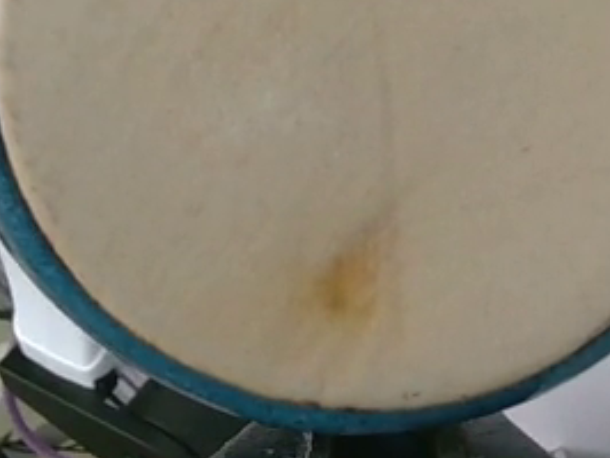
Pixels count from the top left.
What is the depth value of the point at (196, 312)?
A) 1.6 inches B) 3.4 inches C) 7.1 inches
B

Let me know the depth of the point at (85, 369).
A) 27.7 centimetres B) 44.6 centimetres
B

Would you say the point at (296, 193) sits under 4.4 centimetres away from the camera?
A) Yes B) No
B

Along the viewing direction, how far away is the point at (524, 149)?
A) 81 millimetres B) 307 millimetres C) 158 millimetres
A

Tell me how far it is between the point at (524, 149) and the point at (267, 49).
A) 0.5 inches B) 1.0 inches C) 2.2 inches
B

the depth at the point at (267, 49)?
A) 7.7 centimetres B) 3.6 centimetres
A

